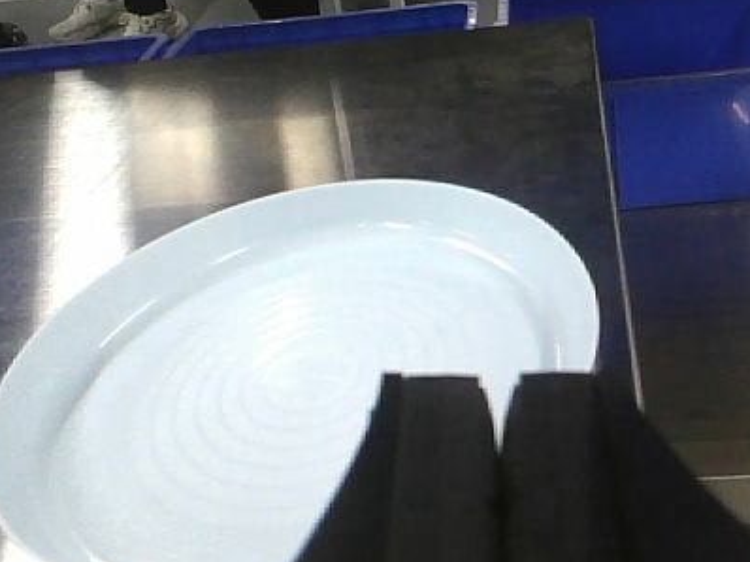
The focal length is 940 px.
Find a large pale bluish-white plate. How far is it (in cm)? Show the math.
Pixel: (174, 432)
Edge pixels: (31, 552), (510, 203)
Size in the image = sqrt((510 - 31)**2 + (552 - 203)**2) = 593 px
Real size ~ 17.9 cm
Depth = focal length * real size / size in the image = 940 * 17.9 / 593 = 28.4 cm
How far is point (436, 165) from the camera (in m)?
0.42
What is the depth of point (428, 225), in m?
0.36
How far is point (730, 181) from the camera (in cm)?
112.4
